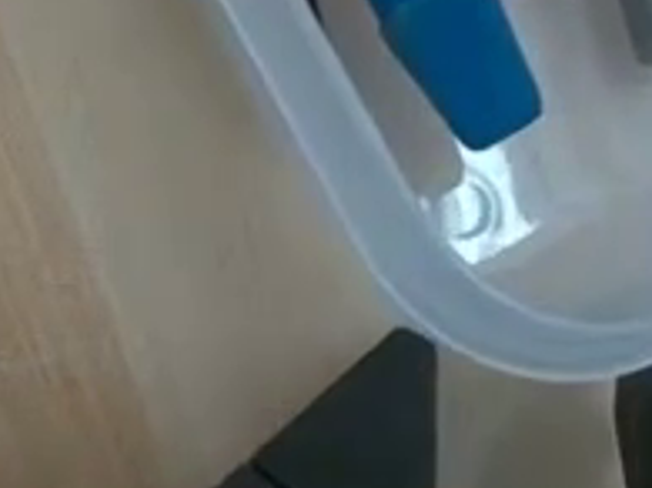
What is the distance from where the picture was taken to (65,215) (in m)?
0.111

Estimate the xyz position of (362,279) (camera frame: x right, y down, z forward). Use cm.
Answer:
(0.4, 0.4, 11.5)

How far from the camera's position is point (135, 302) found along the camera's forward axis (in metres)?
0.111

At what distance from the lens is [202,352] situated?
111mm

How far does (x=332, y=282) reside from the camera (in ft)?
0.375

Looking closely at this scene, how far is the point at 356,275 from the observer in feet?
0.377

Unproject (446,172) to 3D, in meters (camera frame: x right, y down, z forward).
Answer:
(0.013, -0.008, 0.117)

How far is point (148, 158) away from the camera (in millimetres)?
114

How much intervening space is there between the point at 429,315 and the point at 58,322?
0.119 ft

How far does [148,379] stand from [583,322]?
4.5 cm

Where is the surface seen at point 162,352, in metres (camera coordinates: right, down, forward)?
(-0.016, 0.011, 0.111)

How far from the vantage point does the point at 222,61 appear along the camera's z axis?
117 millimetres

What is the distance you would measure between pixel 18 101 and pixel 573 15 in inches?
2.41

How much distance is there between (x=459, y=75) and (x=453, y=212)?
0.72 inches

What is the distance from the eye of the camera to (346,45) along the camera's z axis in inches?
4.66

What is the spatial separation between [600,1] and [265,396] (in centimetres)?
5.8

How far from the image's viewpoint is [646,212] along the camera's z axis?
119 mm
